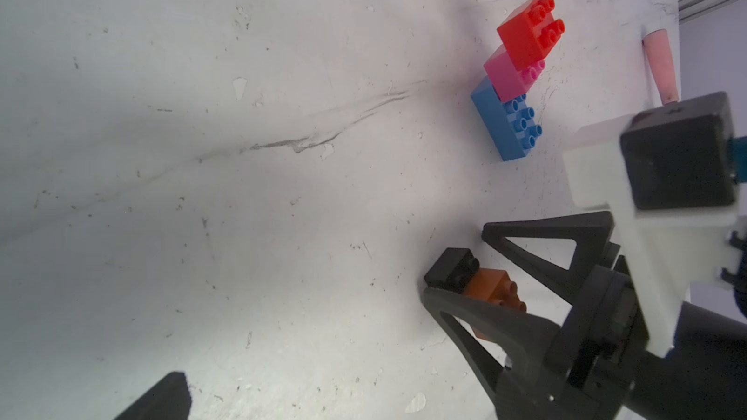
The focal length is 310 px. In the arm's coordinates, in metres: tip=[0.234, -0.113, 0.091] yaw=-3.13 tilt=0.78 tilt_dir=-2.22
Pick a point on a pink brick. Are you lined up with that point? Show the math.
Pink brick: pixel (510, 80)
Where the gripper would land if lowered straight down: (271, 336)
Offset right in the picture ≈ 0.158 m
Offset up in the picture ≈ 0.153 m
Picture right, in the arm's axes = (cos(yaw), sin(yaw)) = (cos(-3.13), sin(-3.13)) = (-1.000, -0.012)
Picture up, in the arm's axes = (-sin(yaw), cos(yaw)) = (0.012, -1.000)
Move = offset right × picture right + offset up × picture up = 0.158 × (-1.000, -0.012) + 0.153 × (0.012, -1.000) = (-0.156, -0.155) m
Goal = tip + move = (0.234, -0.113) + (-0.156, -0.155) = (0.078, -0.268) m
Length of the move = √((-0.156)² + (-0.155)²) = 0.220 m
Lined up (within 0.02 m)? 0.220 ≥ 0.02, so no
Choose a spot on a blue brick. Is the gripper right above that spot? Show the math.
Blue brick: pixel (508, 117)
Where the gripper would land if lowered straight down: (271, 336)
Offset right in the picture ≈ 0.177 m
Offset up in the picture ≈ 0.137 m
Picture right, in the arm's axes = (cos(yaw), sin(yaw)) = (cos(-3.13), sin(-3.13)) = (-1.000, -0.012)
Picture up, in the arm's axes = (-sin(yaw), cos(yaw)) = (0.012, -1.000)
Move = offset right × picture right + offset up × picture up = 0.177 × (-1.000, -0.012) + 0.137 × (0.012, -1.000) = (-0.175, -0.139) m
Goal = tip + move = (0.234, -0.113) + (-0.175, -0.139) = (0.059, -0.252) m
Length of the move = √((-0.175)² + (-0.139)²) = 0.223 m
Lined up (within 0.02 m)? 0.223 ≥ 0.02, so no
